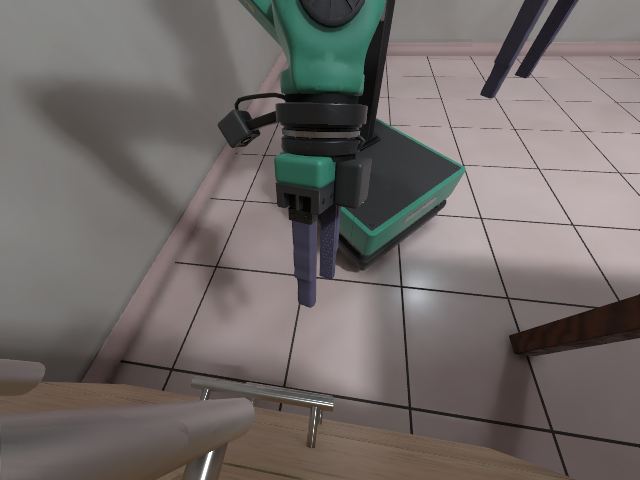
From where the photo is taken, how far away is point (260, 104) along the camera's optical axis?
140.2 cm

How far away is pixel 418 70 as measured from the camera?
1615 mm

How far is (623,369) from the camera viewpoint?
0.575 metres

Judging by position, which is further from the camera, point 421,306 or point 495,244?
point 495,244

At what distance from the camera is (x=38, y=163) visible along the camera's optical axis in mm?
437

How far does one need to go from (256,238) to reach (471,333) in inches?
29.53

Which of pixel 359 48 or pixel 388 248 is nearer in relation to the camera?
pixel 359 48

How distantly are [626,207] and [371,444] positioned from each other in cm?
129.9

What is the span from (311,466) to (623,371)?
0.886 m

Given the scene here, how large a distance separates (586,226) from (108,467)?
1.276 meters

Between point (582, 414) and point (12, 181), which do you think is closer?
point (12, 181)

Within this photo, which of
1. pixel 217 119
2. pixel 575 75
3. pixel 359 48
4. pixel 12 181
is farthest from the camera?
pixel 575 75

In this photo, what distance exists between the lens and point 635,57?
159.0 cm

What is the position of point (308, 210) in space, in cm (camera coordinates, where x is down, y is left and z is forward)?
(-2.3, 0.9, 17.9)

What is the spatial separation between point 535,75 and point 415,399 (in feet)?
6.980

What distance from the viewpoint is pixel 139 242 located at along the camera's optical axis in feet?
2.189

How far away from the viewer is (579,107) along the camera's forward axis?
4.137 feet

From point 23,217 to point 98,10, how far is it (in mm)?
491

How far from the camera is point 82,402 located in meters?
0.269

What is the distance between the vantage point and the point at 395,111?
1316 mm

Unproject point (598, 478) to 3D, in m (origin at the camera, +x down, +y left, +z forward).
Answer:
(0.498, -0.582, 0.471)

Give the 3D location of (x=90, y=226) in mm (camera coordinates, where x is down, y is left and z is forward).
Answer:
(-32, 545, 535)

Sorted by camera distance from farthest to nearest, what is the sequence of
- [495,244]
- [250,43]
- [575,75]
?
[575,75] → [250,43] → [495,244]
